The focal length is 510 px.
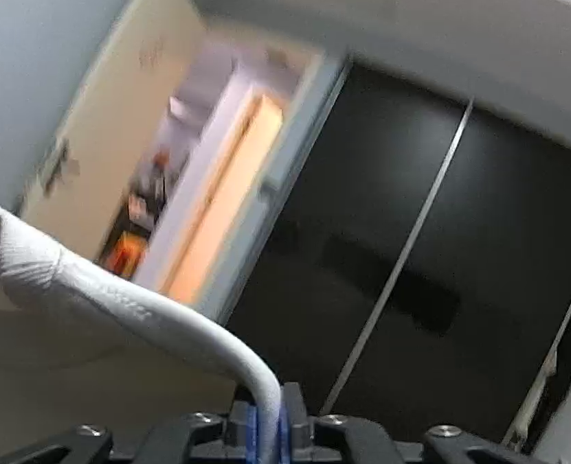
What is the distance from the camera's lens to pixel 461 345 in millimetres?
2288

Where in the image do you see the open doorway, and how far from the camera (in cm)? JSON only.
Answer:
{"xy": [211, 166], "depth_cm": 356.5}

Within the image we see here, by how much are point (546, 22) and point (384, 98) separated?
39.01 inches

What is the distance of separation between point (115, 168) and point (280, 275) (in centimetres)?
98.6

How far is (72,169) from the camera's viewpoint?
2191 millimetres

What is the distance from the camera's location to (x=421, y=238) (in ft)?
7.913

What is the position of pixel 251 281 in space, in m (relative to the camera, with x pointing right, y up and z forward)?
(-0.168, -0.245, 2.563)

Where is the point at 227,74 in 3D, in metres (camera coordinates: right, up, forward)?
(-0.399, 1.113, 3.492)

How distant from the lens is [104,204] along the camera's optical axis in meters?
2.511

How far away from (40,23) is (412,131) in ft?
5.904

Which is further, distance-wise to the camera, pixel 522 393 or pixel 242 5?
pixel 242 5

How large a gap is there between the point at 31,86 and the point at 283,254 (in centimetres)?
143.0

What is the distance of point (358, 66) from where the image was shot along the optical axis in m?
2.623

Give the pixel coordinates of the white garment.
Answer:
(114, 294)

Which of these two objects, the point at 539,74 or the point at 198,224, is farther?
the point at 198,224

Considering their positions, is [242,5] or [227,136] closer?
[242,5]

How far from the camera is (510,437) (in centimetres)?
216.1

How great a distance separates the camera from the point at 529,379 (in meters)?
2.191

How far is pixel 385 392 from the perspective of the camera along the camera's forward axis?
2.325 m
